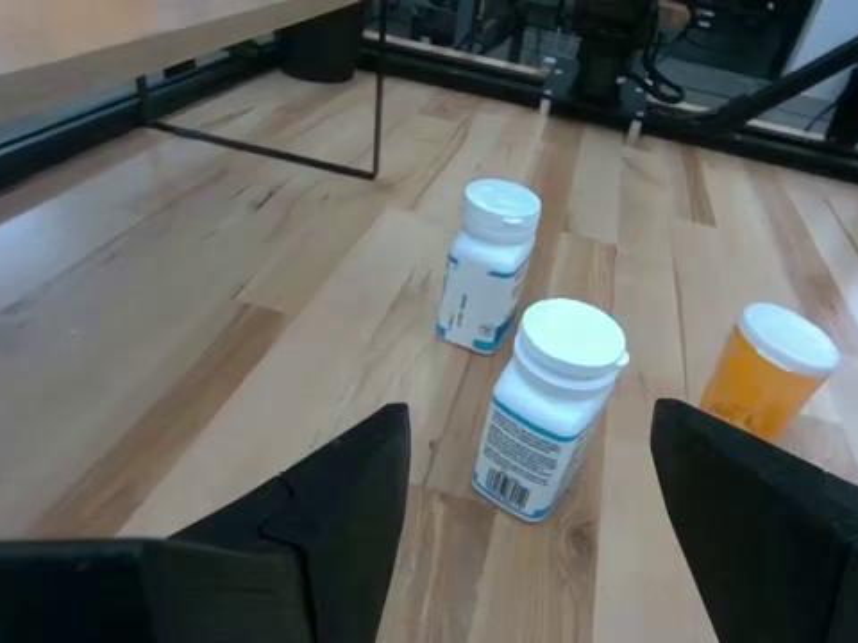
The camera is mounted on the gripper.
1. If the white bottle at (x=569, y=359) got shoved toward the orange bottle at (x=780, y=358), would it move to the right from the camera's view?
yes
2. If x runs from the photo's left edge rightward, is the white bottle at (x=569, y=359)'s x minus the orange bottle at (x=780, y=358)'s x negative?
yes
